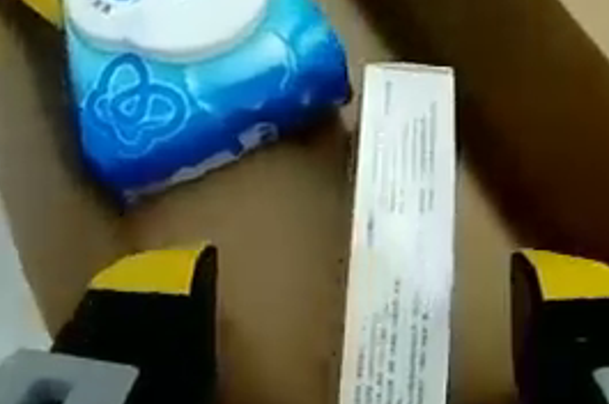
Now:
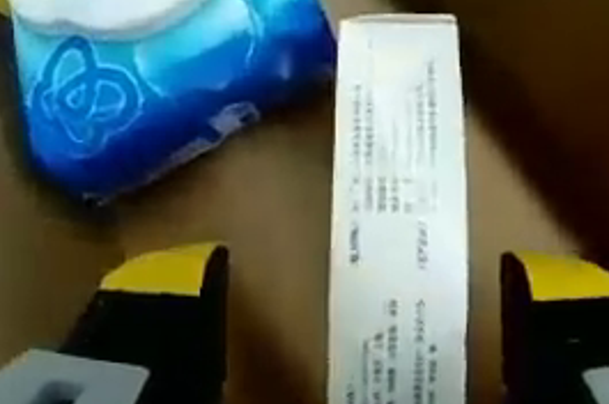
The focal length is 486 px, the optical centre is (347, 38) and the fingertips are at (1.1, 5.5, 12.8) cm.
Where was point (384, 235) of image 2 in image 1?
[391, 240]
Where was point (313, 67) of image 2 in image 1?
[329, 99]
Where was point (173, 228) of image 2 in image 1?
[195, 225]
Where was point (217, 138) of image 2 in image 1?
[240, 151]
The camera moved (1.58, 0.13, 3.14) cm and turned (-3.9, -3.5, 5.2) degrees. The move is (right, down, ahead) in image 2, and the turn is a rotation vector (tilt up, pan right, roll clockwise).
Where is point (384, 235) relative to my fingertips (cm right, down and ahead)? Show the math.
Match in image 1: (391, 240)
Lens distortion: too large to triangulate
Depth by eye ≈ 9.2 cm
Right of the camera ≈ 0.7 cm
Down from the camera ≈ 3.9 cm
From the fingertips = (right, down, depth) - fingertips = (0.7, 3.9, 9.2) - (1.1, 5.5, 12.8) = (-0.4, -1.6, -3.6) cm
Is that point where the fingertips would close? maybe
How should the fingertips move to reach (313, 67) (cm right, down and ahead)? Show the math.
Match in image 1: (329, 99)
Lens distortion: small
Without the rotation = (329, 99) rotated by (3.9, 3.5, -5.2) degrees = (363, 66)
Shift in x = 363 - 313 = 50 px
Pixels from centre = 363 - 347 = 16 px
Depth = (focal length × move right - pixels from centre × move ahead) / shift = (486 × 1.58 - 16 × 3.14) / 50 = (767.88 - 50.24) / 50 = 717.64 / 50 = 14.4 cm
Right of the camera = (x - centre x) × depth / focal length = (313 - 347) × 14.4 / 486 = -1.0 cm
Down from the camera = (y - centre y) × depth / focal length = (67 - 38) × 14.4 / 486 = 0.9 cm
From the fingertips = (right, down, depth) - fingertips = (-1.0, 0.9, 14.4) - (1.1, 5.5, 12.8) = (-2.1, -4.6, 1.6) cm
Is that point where the fingertips would close? no
